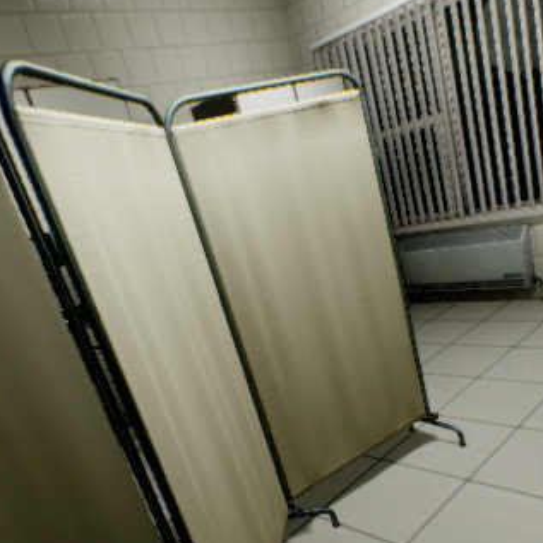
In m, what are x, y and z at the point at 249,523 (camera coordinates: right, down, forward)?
(-0.07, 0.83, 1.69)

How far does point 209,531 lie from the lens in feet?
4.51

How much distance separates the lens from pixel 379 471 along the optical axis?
2.54m

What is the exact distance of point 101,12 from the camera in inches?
176

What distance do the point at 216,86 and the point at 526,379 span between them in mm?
3495

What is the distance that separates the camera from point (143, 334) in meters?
1.36

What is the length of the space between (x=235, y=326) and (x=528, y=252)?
310 cm

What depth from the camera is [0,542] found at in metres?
1.06

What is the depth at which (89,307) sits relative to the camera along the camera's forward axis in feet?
3.87

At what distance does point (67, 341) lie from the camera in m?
1.16

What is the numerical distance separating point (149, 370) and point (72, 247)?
34 cm

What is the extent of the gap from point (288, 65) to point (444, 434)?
4.00 metres

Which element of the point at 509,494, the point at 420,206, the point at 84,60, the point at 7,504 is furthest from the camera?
the point at 420,206

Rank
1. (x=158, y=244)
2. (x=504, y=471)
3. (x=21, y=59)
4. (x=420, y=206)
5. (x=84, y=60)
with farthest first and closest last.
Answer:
(x=420, y=206) → (x=84, y=60) → (x=21, y=59) → (x=504, y=471) → (x=158, y=244)

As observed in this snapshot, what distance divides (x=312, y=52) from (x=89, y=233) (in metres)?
4.69

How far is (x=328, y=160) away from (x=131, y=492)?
5.29ft

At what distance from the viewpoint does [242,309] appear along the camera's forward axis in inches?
84.8

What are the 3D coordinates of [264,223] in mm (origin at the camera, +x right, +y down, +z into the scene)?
(-19, -165, 2215)

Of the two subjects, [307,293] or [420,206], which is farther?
[420,206]

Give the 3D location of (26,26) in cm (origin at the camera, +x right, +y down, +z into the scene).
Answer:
(-158, -154, 412)

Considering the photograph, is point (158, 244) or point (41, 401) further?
point (158, 244)

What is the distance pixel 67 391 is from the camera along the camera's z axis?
1.15m

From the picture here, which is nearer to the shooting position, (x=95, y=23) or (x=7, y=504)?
(x=7, y=504)
